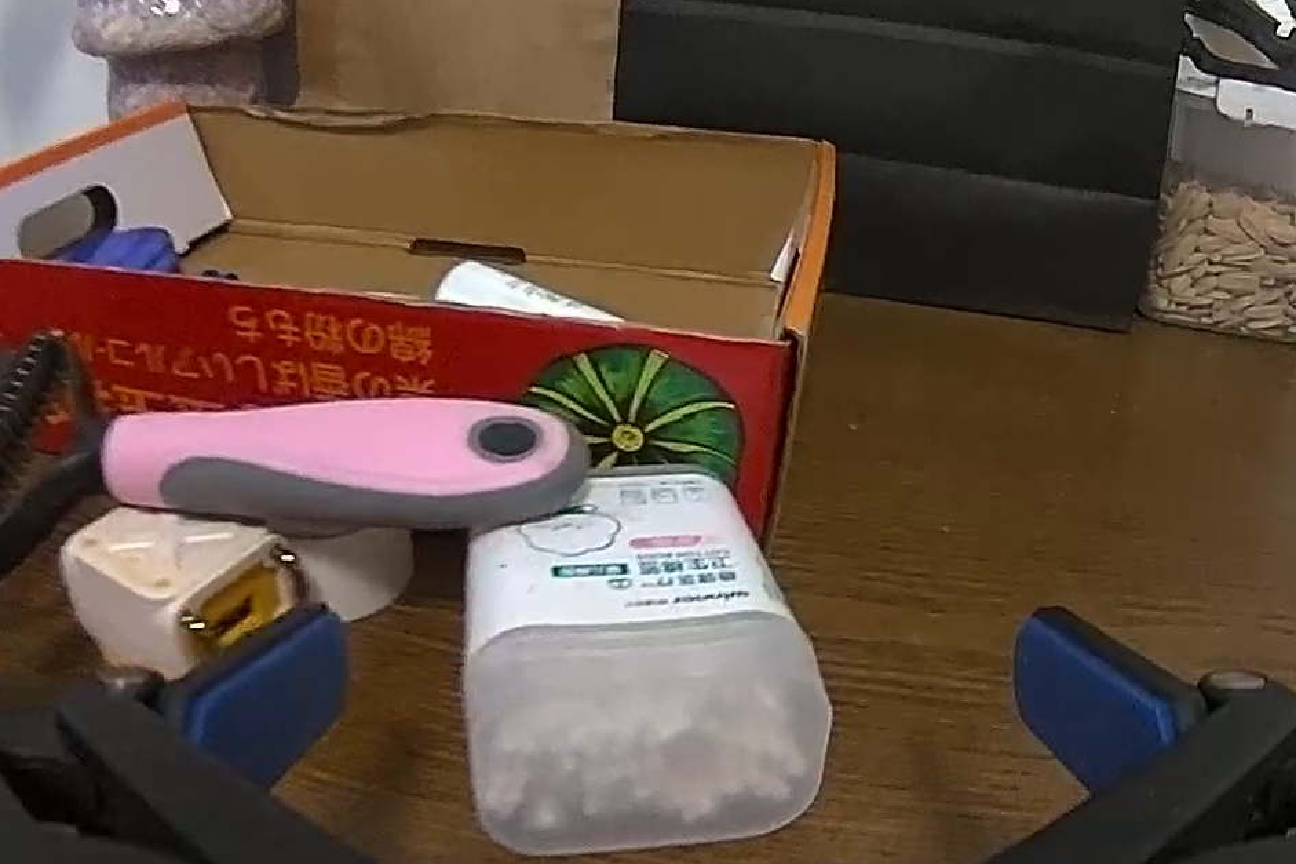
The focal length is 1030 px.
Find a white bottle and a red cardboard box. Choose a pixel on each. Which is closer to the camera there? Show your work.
White bottle: at (639, 680), depth ~ 17.3 cm
Red cardboard box: at (333, 219), depth ~ 48.6 cm
Comparison: 17.3 < 48.6
Answer: white bottle
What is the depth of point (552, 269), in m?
0.470
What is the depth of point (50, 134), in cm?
66.2
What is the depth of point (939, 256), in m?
0.454
